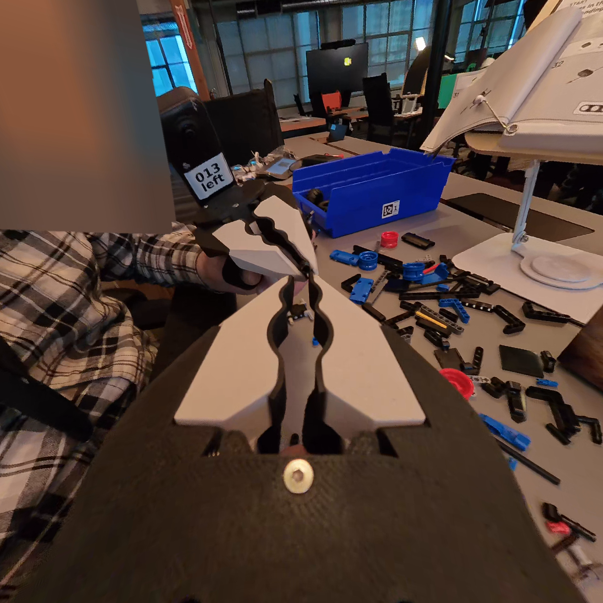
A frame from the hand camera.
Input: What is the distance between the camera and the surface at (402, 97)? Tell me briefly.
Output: The camera is separated from the surface at (402, 97) by 106.7 in.
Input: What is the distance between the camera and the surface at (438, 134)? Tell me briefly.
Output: The camera is separated from the surface at (438, 134) by 17.3 in.
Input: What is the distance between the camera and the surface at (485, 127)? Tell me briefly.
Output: The camera is separated from the surface at (485, 127) by 12.9 in.
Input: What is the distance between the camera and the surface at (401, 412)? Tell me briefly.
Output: The camera is separated from the surface at (401, 412) by 2.6 in.
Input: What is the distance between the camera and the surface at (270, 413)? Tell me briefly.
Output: The camera is separated from the surface at (270, 413) by 2.8 in.
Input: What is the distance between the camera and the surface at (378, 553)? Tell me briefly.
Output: The camera is separated from the surface at (378, 553) by 1.6 in.
